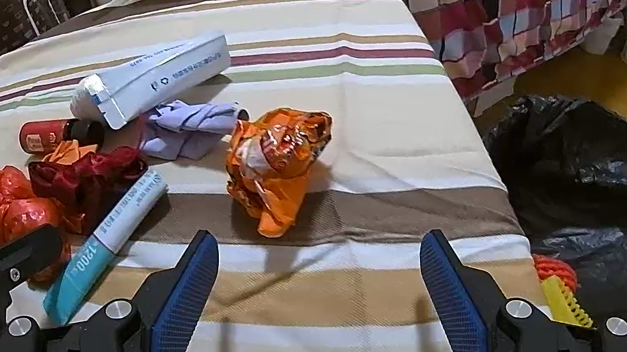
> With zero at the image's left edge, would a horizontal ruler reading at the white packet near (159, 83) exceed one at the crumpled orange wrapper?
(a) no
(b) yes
a
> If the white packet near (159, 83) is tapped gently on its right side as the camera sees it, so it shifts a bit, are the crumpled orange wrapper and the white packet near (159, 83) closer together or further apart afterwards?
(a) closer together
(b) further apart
b
